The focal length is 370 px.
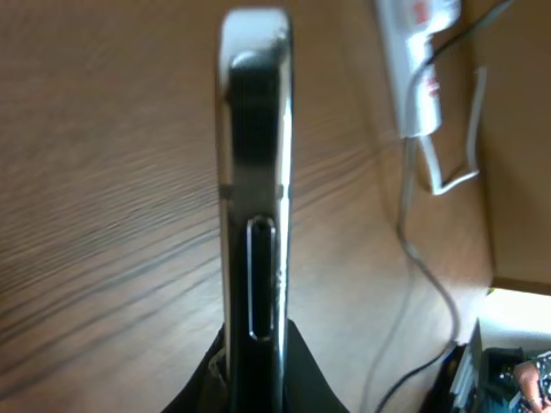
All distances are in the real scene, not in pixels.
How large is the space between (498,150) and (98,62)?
2.443 ft

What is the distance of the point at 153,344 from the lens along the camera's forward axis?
0.593 ft

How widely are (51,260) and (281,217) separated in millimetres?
131

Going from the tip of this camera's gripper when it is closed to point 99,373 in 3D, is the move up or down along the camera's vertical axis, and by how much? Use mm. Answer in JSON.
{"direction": "down", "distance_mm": 40}

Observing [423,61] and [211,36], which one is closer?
[211,36]

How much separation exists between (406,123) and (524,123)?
396 millimetres

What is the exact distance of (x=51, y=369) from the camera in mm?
147

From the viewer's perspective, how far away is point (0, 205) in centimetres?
13.7

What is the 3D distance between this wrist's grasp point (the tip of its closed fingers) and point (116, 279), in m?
0.101

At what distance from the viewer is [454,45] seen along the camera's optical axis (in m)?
0.604

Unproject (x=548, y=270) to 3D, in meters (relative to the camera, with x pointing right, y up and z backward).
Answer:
(0.541, -0.127, -0.743)

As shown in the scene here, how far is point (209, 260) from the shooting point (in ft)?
0.687

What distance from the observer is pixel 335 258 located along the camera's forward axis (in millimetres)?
309

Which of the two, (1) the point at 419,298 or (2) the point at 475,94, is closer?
(1) the point at 419,298

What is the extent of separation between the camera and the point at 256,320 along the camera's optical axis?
6.0 centimetres

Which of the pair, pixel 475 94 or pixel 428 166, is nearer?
pixel 428 166

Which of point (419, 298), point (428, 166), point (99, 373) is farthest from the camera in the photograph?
point (428, 166)

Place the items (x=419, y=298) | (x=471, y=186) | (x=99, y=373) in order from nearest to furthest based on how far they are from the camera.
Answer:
(x=99, y=373) → (x=419, y=298) → (x=471, y=186)

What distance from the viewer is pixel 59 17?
0.512ft

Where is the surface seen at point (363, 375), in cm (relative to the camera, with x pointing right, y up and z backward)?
(7.9, -15.3, -33.7)

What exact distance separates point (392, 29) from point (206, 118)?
277 millimetres

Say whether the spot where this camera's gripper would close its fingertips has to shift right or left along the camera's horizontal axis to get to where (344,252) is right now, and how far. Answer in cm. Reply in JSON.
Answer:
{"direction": "right", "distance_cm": 6.2}

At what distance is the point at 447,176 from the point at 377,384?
12.69 inches

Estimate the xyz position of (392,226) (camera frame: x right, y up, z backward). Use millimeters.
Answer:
(122, -21, -392)

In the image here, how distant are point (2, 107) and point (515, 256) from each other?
34.60 inches

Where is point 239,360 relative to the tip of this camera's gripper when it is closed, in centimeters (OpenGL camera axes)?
(-0.3, 0.8, 3.4)

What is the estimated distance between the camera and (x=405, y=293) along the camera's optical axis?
415mm
